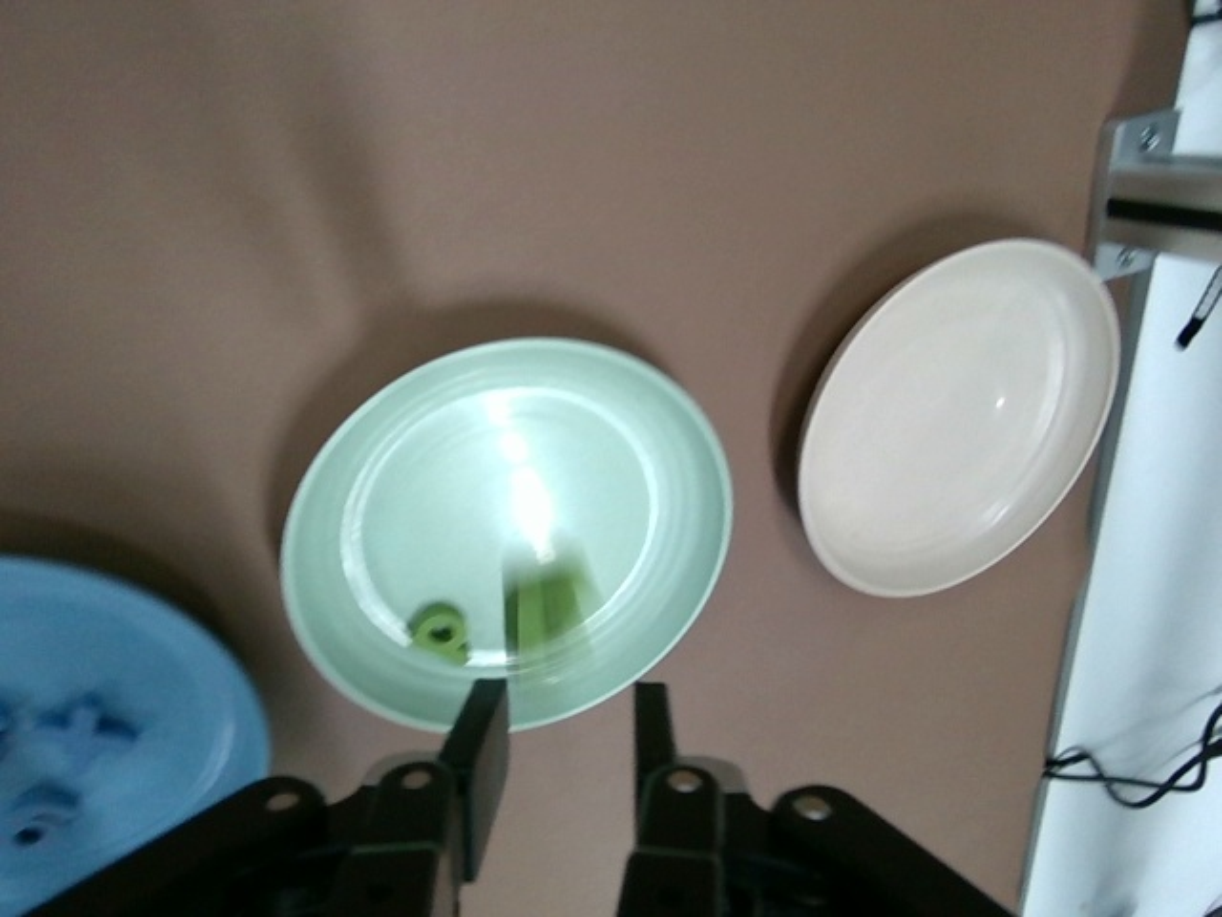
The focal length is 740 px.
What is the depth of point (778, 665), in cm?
45.2
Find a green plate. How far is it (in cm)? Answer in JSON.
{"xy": [516, 514], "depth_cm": 34.1}
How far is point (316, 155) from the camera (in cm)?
25.9
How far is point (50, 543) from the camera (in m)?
0.283
